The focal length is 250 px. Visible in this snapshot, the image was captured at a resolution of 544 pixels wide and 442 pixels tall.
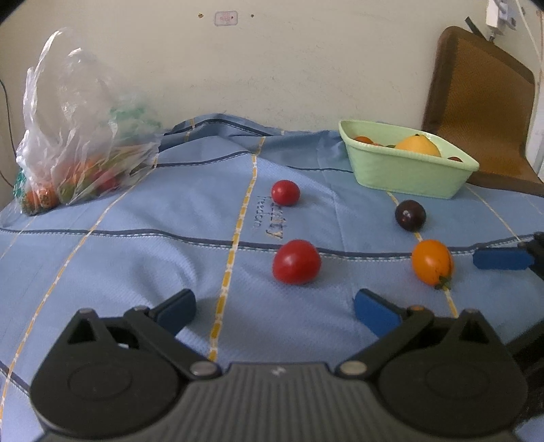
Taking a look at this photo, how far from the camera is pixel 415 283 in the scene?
0.526 feet

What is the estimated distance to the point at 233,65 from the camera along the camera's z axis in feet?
1.06

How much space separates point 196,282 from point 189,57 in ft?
1.13

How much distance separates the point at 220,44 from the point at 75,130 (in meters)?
0.24

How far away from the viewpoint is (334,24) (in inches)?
11.11

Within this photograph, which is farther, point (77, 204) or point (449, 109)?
point (449, 109)

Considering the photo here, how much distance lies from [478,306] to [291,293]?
0.14 m

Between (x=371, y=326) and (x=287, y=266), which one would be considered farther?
(x=287, y=266)

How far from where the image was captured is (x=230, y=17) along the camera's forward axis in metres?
0.27

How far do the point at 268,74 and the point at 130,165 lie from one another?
0.24 meters

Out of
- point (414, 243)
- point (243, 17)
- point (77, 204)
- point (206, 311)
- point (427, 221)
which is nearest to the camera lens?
point (206, 311)

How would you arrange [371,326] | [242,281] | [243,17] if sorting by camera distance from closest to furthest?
[371,326], [242,281], [243,17]

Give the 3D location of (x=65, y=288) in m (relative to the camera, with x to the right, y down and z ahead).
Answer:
(-0.174, 0.046, 0.148)

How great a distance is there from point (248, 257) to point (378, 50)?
1.262ft

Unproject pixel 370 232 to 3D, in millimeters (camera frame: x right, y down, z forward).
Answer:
(78, -1, 207)

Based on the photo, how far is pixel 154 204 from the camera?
243mm

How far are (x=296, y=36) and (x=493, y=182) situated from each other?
39.9 cm

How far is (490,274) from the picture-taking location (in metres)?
0.16

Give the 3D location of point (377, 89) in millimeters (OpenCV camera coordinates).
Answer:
(166, -241, 354)

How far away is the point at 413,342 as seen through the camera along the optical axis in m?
0.07

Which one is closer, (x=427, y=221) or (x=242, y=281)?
(x=242, y=281)

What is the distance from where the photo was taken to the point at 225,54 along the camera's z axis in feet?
1.01

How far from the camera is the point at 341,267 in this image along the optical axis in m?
0.17
